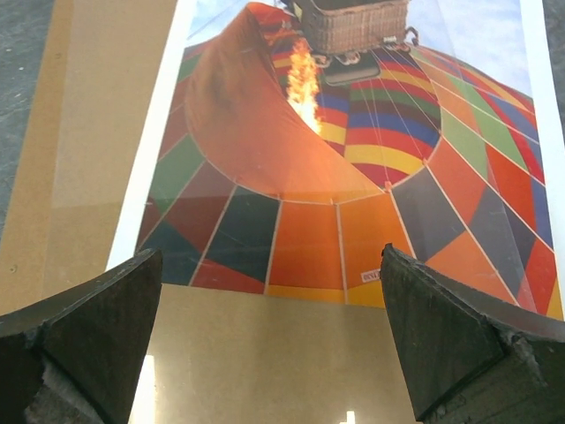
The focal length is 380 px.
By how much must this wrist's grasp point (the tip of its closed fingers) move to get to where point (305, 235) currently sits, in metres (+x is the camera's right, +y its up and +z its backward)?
(0.020, 0.002, -0.096)

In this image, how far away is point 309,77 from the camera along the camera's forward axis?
0.287 metres

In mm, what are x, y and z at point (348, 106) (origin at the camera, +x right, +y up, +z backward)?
(47, 76, -277)

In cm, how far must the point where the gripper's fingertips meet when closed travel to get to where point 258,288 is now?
9.2

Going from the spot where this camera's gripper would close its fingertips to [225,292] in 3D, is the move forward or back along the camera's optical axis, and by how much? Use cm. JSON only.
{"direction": "forward", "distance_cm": 8.6}

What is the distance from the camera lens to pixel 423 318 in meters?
0.107

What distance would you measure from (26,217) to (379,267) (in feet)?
0.790

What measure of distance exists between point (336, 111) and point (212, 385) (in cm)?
19.8

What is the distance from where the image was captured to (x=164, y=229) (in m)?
0.252

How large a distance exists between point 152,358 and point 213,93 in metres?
0.190

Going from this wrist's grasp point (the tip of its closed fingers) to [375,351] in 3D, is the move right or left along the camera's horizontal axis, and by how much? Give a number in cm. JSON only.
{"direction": "right", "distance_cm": 5.8}

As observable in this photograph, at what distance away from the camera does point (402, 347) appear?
0.412 feet

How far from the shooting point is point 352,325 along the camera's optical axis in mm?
226

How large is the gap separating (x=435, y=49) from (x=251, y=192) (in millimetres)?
179

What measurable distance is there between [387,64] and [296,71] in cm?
6.9

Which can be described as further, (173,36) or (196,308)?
(173,36)

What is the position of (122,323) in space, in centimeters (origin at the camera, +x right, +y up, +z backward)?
(-4.6, -3.2, -10.8)

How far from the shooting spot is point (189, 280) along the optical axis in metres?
0.239

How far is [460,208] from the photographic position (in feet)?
0.807

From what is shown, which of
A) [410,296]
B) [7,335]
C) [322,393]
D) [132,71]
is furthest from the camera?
[132,71]

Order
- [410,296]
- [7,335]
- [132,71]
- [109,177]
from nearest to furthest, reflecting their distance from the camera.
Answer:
[7,335]
[410,296]
[109,177]
[132,71]

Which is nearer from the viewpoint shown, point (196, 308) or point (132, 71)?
point (196, 308)

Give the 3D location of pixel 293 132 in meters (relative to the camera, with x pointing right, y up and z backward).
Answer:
(0.008, 0.057, -0.273)

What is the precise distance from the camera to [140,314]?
12.3 centimetres

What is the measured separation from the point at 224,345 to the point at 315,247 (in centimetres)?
8.1

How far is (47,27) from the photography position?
12.80 inches
